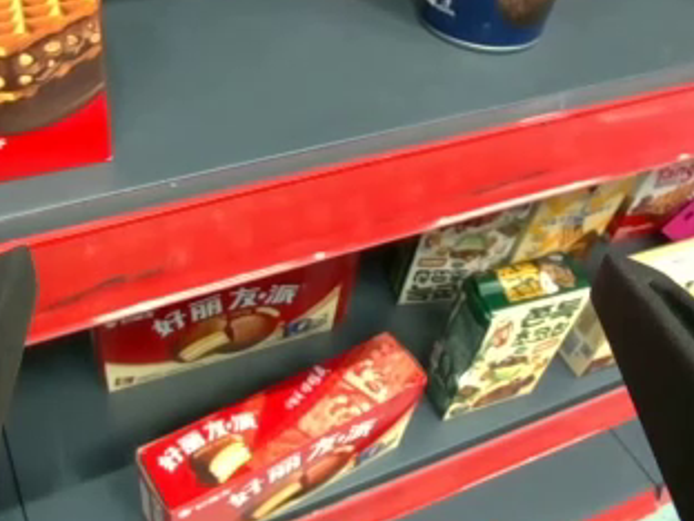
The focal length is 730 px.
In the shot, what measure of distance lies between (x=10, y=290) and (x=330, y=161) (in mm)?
178

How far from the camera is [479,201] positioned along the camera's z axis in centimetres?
32.2

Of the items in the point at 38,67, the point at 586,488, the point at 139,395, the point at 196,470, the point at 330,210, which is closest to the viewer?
the point at 38,67

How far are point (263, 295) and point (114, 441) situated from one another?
17.0cm

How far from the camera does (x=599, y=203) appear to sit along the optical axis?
69.9cm

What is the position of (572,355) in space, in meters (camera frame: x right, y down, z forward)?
(0.194, 0.083, 0.655)

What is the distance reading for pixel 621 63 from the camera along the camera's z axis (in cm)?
33.7

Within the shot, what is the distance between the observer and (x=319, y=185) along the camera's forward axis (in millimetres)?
275

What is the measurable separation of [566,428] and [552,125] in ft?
1.349

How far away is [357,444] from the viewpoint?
534mm

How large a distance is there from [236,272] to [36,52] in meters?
0.109

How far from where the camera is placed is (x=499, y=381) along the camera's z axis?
23.65 inches

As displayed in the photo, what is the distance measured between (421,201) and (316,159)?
0.179ft

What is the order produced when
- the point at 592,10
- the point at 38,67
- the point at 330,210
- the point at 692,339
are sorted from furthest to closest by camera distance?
the point at 592,10 → the point at 330,210 → the point at 38,67 → the point at 692,339

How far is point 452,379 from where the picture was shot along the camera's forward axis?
0.585 m

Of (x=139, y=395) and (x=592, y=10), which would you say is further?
(x=139, y=395)

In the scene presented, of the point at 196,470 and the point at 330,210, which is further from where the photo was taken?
the point at 196,470

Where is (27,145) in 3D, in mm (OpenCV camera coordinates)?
(-104, -37, 229)

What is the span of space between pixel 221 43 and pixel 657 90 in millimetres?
193

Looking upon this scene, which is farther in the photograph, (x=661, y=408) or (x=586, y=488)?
(x=586, y=488)

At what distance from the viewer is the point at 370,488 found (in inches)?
22.01

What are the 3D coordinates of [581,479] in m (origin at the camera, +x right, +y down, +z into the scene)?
(0.292, 0.277, 0.939)

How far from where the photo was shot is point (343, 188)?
0.281 meters
